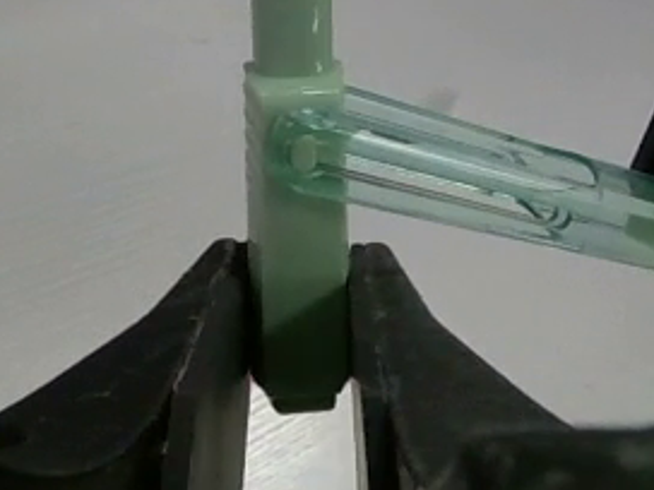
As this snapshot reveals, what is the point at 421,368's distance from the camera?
9.3 centimetres

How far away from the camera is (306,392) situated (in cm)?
13.3

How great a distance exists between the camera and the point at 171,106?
45.8cm

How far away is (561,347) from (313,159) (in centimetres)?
34.3

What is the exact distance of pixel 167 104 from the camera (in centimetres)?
45.8

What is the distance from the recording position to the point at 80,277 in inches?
15.23

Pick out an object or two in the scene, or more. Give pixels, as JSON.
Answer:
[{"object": "clear cap", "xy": [477, 181]}]

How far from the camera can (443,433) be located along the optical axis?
0.248 ft

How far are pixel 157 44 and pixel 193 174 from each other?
88 millimetres

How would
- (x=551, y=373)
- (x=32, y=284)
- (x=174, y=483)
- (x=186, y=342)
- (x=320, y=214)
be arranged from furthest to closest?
(x=551, y=373) → (x=32, y=284) → (x=320, y=214) → (x=186, y=342) → (x=174, y=483)

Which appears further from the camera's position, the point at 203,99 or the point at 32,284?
the point at 203,99

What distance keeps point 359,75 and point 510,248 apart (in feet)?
0.421

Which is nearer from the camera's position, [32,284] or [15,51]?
[32,284]

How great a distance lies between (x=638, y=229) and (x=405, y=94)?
1.279 ft

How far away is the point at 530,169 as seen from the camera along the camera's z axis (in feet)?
0.410

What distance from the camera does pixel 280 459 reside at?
364 millimetres

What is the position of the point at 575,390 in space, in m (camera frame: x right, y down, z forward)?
(0.110, 0.064, 0.423)

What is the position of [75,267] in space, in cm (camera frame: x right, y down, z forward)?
(-10.3, 0.9, 38.9)
